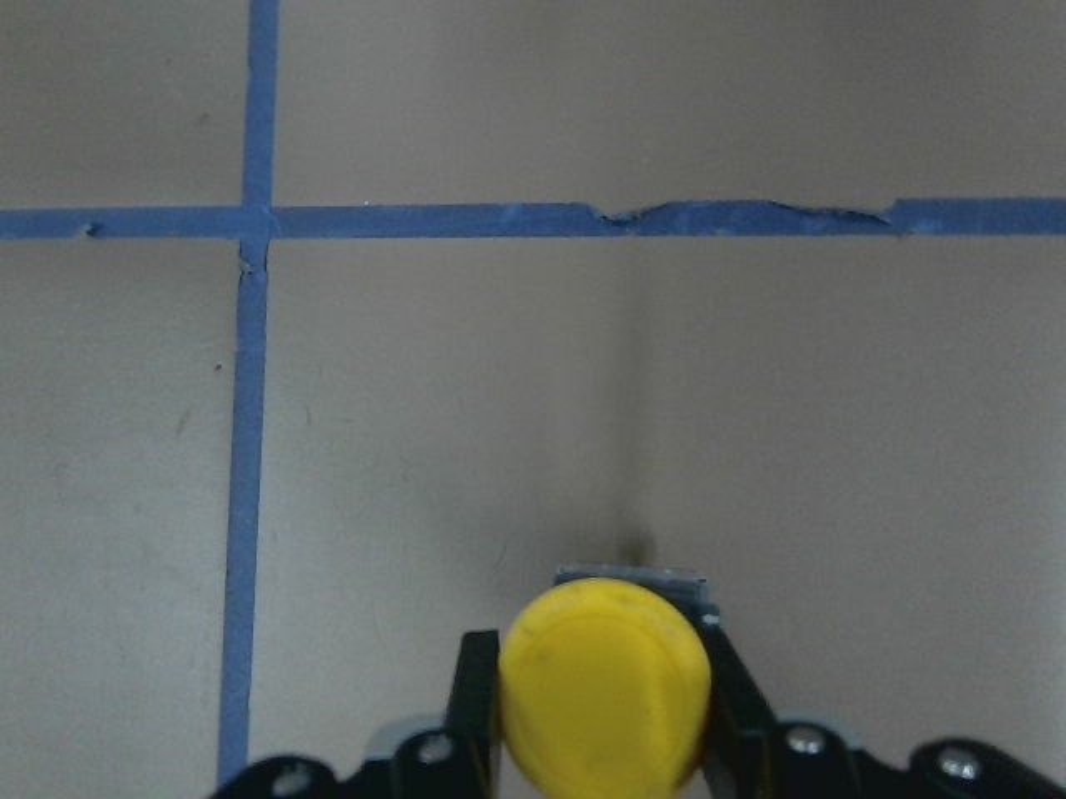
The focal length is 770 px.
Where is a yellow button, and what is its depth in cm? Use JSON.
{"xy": [605, 669], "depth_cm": 13.3}
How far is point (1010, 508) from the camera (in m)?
0.206
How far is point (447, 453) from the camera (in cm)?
23.2
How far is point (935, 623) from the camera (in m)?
0.210
